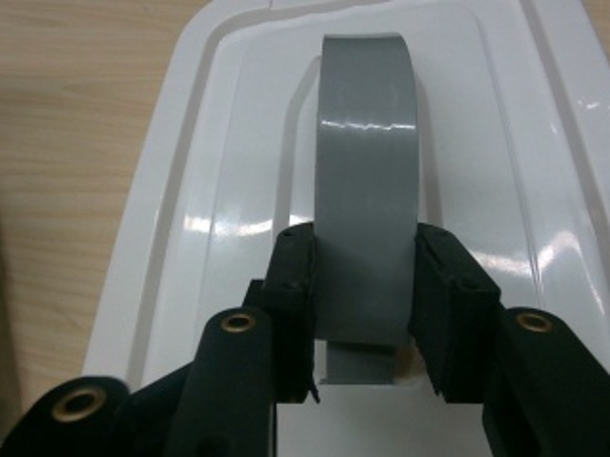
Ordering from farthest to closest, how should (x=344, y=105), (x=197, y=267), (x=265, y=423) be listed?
(x=197, y=267) → (x=344, y=105) → (x=265, y=423)

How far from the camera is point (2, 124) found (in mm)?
266

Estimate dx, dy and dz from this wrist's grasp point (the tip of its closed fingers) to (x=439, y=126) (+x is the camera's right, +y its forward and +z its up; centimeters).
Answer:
(4.9, 8.1, 5.5)

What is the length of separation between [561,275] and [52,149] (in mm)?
270

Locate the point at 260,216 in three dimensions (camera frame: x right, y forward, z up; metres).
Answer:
(-0.021, 0.196, 0.006)

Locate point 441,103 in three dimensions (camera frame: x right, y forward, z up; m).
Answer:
(0.066, 0.198, 0.061)

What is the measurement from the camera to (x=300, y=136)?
8.20 inches

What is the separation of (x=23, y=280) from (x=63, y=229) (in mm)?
31

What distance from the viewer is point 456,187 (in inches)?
7.02

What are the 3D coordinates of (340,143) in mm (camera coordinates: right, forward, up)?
(9, 103, 21)

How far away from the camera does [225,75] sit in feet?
0.781

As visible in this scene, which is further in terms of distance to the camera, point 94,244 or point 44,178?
point 44,178

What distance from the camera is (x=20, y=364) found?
0.639 ft

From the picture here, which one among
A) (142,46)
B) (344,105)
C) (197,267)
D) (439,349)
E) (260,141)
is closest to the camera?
(439,349)

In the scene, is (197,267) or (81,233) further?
(81,233)

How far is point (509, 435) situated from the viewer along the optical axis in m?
0.063

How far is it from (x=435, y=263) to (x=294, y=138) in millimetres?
141

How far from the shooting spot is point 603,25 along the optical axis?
0.672 ft

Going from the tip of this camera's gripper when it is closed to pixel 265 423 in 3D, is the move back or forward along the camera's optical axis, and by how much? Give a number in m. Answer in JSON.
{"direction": "back", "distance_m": 0.063}

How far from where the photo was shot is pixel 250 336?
0.218 feet

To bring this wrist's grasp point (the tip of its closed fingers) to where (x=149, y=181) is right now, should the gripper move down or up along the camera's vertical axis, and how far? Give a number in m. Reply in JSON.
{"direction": "up", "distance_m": 0.030}

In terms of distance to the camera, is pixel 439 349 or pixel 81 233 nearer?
pixel 439 349

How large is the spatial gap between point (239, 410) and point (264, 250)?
0.453ft

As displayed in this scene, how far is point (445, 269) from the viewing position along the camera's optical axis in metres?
0.078

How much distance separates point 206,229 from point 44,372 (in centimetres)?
9.5

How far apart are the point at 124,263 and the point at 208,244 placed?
0.133 ft

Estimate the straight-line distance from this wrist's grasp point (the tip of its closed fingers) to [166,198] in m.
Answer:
0.128
